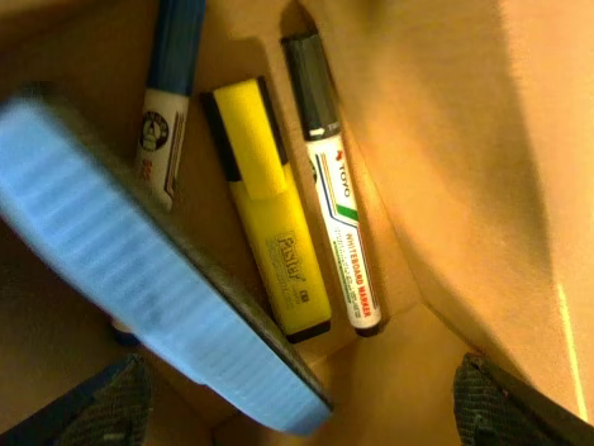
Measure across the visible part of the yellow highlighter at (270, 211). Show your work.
Real size ~ 2.5 cm
Edges: (242, 220), (300, 202)
Apparent size = sqrt((300 - 242)**2 + (220 - 202)**2) = 61 px
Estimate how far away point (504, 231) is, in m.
0.109
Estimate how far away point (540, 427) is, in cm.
6.3
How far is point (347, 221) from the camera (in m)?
0.179
